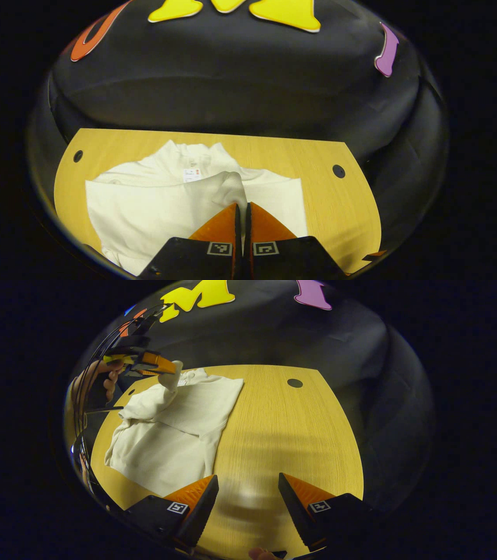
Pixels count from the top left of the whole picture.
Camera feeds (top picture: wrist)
Operator: Compute the depth of the spot at pixel (278, 105) in camera coordinates. Use meters. Just the number.
Robot: 0.334
Operator: How far is the spot at pixel (251, 83) away from the spot at pixel (278, 105)? Use meters. Just the number.
Robot: 0.091
Operator: From the spot at pixel (256, 235), how far is the spot at pixel (260, 105)? Use meters. Just the number.
Robot: 0.312
Operator: Looking at this photo, what's the depth of the spot at pixel (260, 105)? Use meters. Just the number.
Robot: 0.338
Operator: Length of the straight line joining the spot at pixel (286, 56) and the spot at pixel (280, 103)? Use meters. Just the number.
Robot: 0.132
Operator: If I'm looking through this camera, how far away is the spot at pixel (251, 83)? Use meters. Just the number.
Robot: 0.301
Operator: Please report how much more distance separates the camera from the spot at pixel (280, 103) than from the spot at pixel (195, 241). Use meters. Just the number.
Robot: 0.267
